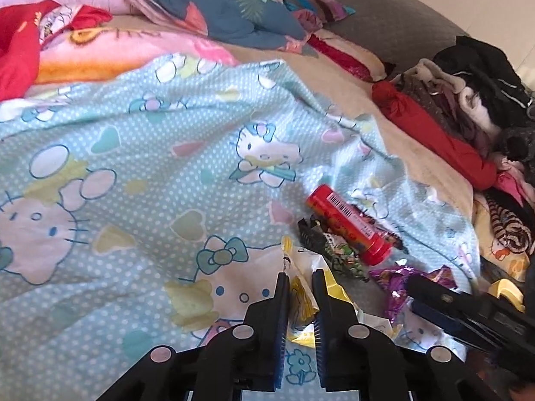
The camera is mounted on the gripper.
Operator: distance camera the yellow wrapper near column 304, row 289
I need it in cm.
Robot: 10.0 centimetres
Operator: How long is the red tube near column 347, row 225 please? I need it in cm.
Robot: 9.6 centimetres
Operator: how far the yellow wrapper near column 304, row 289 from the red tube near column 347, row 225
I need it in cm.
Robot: 15.3 centimetres
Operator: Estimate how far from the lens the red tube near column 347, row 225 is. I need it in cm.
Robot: 24.5 centimetres
